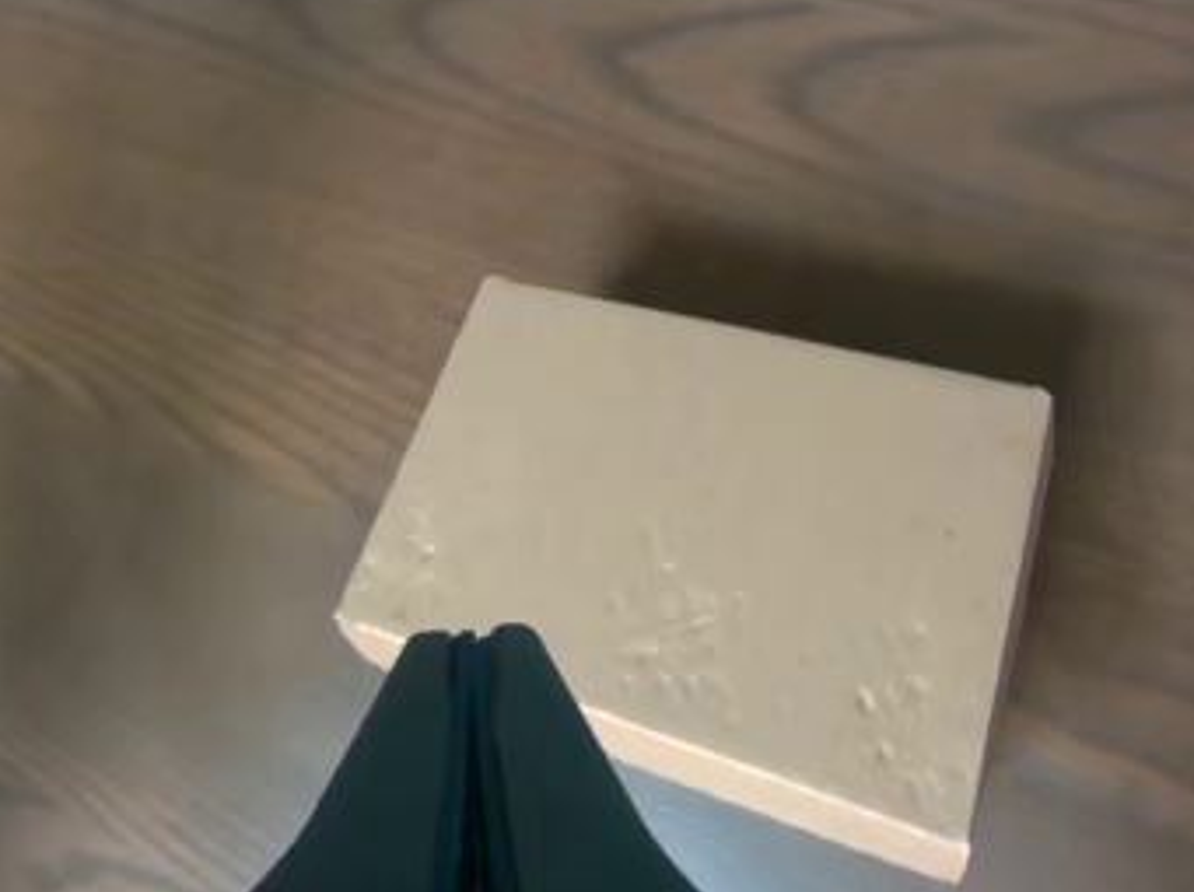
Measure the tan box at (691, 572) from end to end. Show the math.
Physical size ≈ 20.4 cm
Opposite edges: (383, 510), (1008, 637)
Size in the image = sqrt((1008 - 383)^2 + (637 - 510)^2) = 638 px
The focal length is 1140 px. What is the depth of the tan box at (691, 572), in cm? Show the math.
Distance = focal length * physical size / size in the image = 1140 * 20.4 / 638 = 36.5 cm
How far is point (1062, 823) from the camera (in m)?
0.395
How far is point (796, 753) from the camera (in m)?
0.337
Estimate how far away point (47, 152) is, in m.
0.677
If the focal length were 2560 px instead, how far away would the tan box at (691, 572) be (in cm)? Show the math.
Distance = focal length * physical size / size in the image = 2560 * 20.4 / 638 = 81.9 cm
